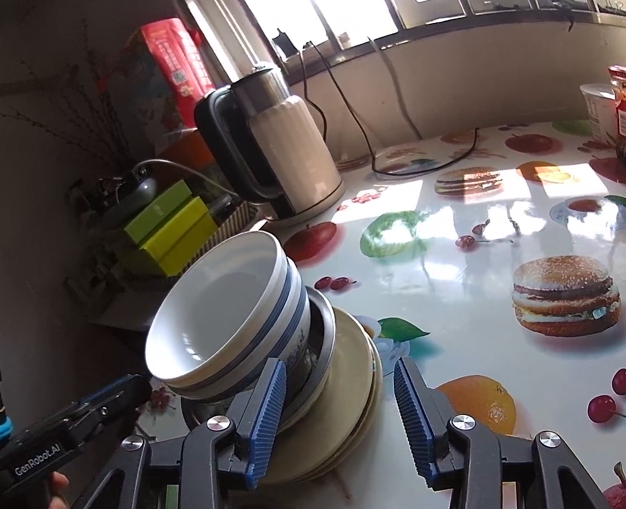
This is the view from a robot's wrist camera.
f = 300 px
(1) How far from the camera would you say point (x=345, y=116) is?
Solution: The z-distance from the camera to point (x=345, y=116) is 601 millimetres.
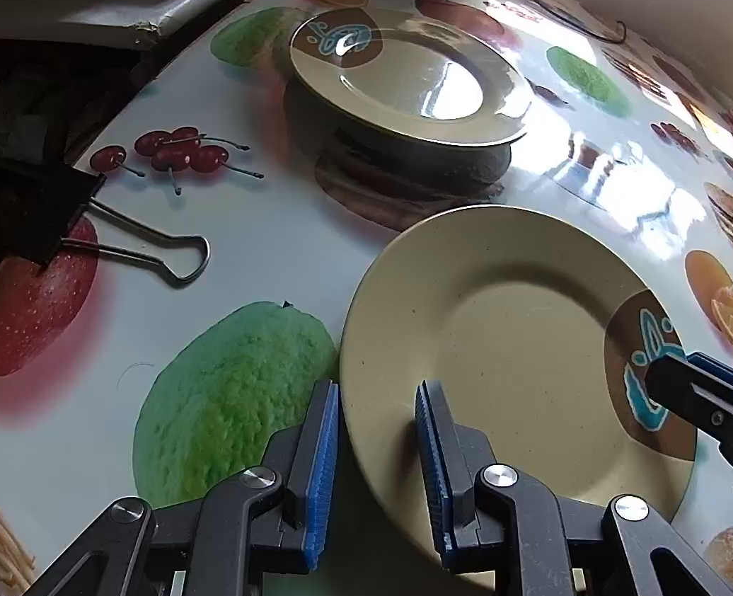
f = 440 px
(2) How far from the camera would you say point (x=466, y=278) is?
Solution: The z-distance from the camera to point (x=466, y=278) is 153 millimetres.
